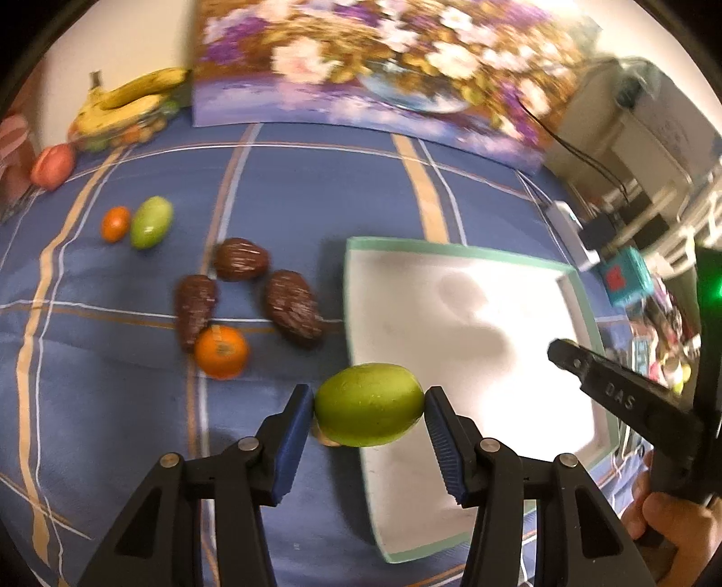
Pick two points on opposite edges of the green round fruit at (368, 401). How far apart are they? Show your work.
Physical size ≈ 3.8 cm
Endpoints: (366, 447), (371, 362)
Size in the image = √((371 - 366)² + (447 - 362)²) = 85 px
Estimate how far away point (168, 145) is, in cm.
24.3
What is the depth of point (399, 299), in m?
0.23
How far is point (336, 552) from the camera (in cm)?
13.8
